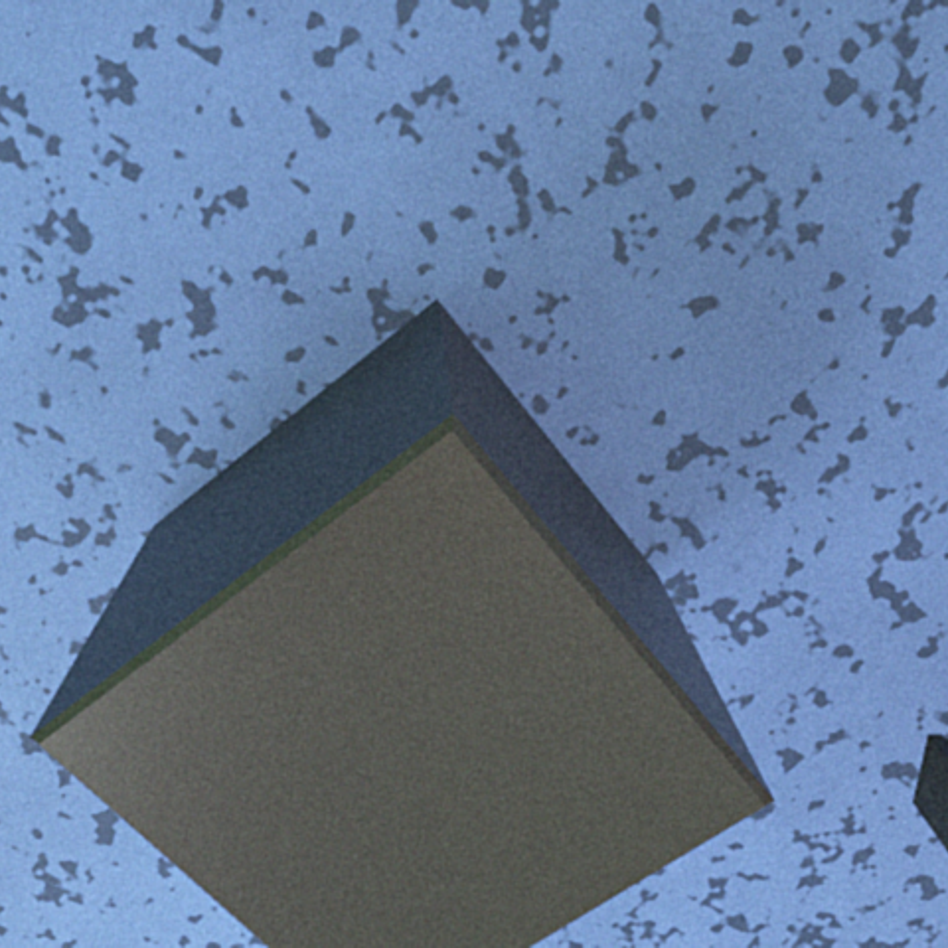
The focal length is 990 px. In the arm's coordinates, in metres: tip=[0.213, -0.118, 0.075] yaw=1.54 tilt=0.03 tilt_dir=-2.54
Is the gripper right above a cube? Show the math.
Cube: at (401, 676)
Spot straight below the gripper: (390, 732)
Gap right in the picture ≈ 0.001 m
Gap up in the picture ≈ 0.006 m
Picture right, in the arm's axes = (cos(yaw), sin(yaw)) = (cos(1.54), sin(1.54)) = (0.031, 1.000)
Picture up, in the arm's axes = (-sin(yaw), cos(yaw)) = (-1.000, 0.031)
Move = gap right * picture right + gap up * picture up = 0.001 * (0.031, 1.000) + 0.006 * (-1.000, 0.031) = (-0.006, 0.001) m
New position = tip + move = (0.213, -0.118) + (-0.006, 0.001) = (0.207, -0.117) m
Length of the move = sqrt((-0.006)^2 + 0.001^2) = 0.006 m
Lined up (within 0.02 m)? 0.006 < 0.02, so yes
